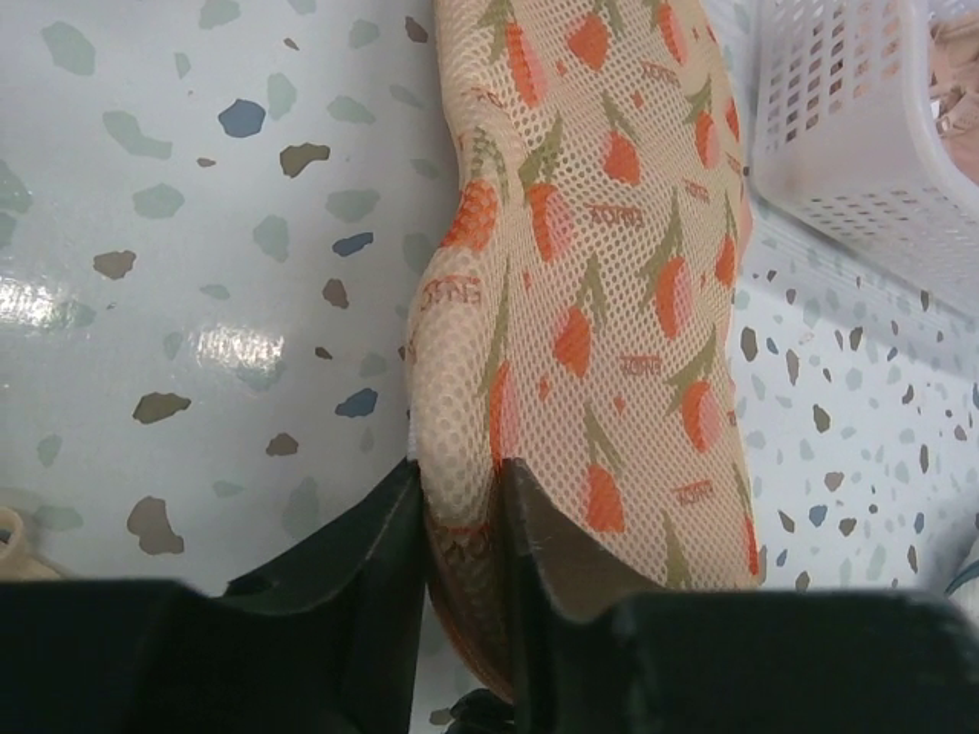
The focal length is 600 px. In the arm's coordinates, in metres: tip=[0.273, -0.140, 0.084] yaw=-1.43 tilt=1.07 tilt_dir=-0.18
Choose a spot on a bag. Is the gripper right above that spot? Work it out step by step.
Bag: pixel (612, 276)
Going straight down, the gripper lands at: (370, 465)
Gap right in the picture ~ 0.065 m
Gap up in the picture ~ 0.066 m
Picture right, in the arm's axes = (cos(yaw), sin(yaw)) = (cos(-1.43), sin(-1.43)) = (0.140, -0.990)
Picture up, in the arm's axes = (-sin(yaw), cos(yaw)) = (0.990, 0.140)
Move = gap right * picture right + gap up * picture up = 0.065 * (0.140, -0.990) + 0.066 * (0.990, 0.140) = (0.074, -0.055) m
Goal = tip + move = (0.273, -0.140) + (0.074, -0.055) = (0.347, -0.195) m
Distance to move = sqrt(0.074**2 + (-0.055)**2) = 0.092 m
Lined up (within 0.02 m)? 0.092 >= 0.02, so no
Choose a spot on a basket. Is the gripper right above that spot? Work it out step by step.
Basket: pixel (857, 138)
Going straight down, the gripper lands at: (370, 465)
Gap right in the picture ~ 0.190 m
Gap up in the picture ~ 0.143 m
Picture right, in the arm's axes = (cos(yaw), sin(yaw)) = (cos(-1.43), sin(-1.43)) = (0.140, -0.990)
Picture up, in the arm's axes = (-sin(yaw), cos(yaw)) = (0.990, 0.140)
Move = gap right * picture right + gap up * picture up = 0.190 * (0.140, -0.990) + 0.143 * (0.990, 0.140) = (0.168, -0.168) m
Goal = tip + move = (0.273, -0.140) + (0.168, -0.168) = (0.441, -0.308) m
Distance to move = sqrt(0.168**2 + (-0.168)**2) = 0.238 m
Lined up (within 0.02 m)? 0.238 >= 0.02, so no
